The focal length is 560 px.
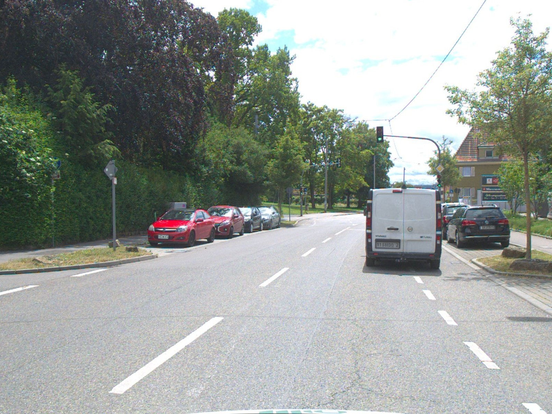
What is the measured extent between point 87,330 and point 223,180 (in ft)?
105

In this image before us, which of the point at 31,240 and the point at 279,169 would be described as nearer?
the point at 31,240

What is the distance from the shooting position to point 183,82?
25674 millimetres

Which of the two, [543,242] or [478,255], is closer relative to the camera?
[478,255]

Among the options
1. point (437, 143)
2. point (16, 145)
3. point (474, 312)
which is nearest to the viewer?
point (474, 312)

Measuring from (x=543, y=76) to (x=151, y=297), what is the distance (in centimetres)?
1131

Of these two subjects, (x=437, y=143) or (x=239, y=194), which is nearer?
(x=437, y=143)

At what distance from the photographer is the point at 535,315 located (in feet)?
26.6

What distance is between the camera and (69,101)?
2157 centimetres

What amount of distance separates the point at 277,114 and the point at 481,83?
145 ft

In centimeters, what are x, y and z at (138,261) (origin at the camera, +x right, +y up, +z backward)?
(-399, -151, -1614)

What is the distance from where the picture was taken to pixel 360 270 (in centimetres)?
1321

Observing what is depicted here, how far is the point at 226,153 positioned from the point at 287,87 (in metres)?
16.9

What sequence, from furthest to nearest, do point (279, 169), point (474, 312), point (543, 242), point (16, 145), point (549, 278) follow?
point (279, 169)
point (543, 242)
point (16, 145)
point (549, 278)
point (474, 312)

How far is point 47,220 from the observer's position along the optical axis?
63.1 ft

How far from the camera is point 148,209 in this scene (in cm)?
2759

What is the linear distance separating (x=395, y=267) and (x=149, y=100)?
1624 centimetres

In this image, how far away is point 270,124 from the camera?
5257 centimetres

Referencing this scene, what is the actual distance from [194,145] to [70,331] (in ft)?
96.6

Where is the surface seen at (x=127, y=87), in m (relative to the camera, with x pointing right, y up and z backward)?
(-6.48, 4.98, -24.21)

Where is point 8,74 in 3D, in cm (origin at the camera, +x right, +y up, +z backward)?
(-1130, 533, -2344)

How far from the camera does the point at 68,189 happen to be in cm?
2053

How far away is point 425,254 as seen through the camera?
1314 centimetres
